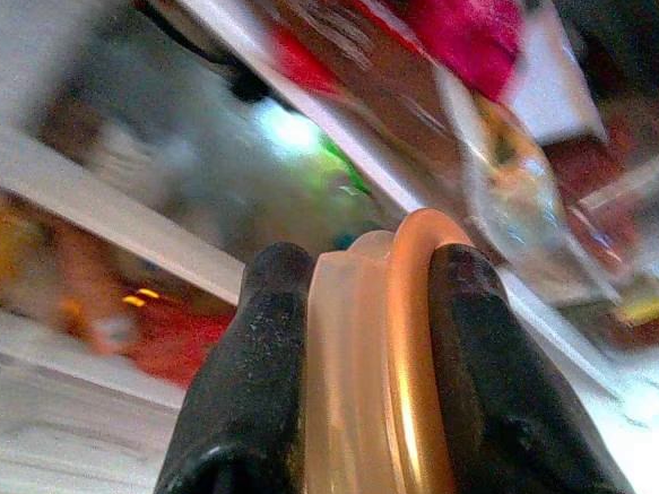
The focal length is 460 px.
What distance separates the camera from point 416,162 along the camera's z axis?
0.740 feet

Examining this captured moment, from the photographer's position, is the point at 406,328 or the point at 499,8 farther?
the point at 499,8

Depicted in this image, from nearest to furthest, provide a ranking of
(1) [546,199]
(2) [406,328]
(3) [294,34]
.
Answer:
(2) [406,328], (3) [294,34], (1) [546,199]

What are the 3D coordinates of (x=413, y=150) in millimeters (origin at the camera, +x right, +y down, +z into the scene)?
(41, -47, 222)

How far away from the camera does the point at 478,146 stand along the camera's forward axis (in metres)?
0.237

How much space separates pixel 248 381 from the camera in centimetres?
5.8

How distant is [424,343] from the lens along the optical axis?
0.235 feet

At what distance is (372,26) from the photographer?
206 millimetres

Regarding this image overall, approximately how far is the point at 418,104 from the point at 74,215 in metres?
0.221

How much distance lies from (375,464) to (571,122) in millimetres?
309

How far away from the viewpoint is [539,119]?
306 millimetres

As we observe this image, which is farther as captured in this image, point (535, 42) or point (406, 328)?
point (535, 42)

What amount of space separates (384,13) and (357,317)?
0.174 meters

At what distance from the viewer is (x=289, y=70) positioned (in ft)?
0.649

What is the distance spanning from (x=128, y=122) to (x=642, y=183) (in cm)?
39.0

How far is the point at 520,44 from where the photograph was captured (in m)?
0.253

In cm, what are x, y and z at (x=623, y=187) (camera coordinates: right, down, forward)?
(20.0, -4.1, 30.9)

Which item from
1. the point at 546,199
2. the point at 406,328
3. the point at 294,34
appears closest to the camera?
the point at 406,328

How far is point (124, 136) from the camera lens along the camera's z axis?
1.234 ft

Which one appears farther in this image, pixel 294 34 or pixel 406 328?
pixel 294 34

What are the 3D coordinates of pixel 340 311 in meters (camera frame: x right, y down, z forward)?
(0.002, 0.011, 0.079)

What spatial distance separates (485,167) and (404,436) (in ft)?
0.667

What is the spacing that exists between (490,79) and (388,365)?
0.217 meters
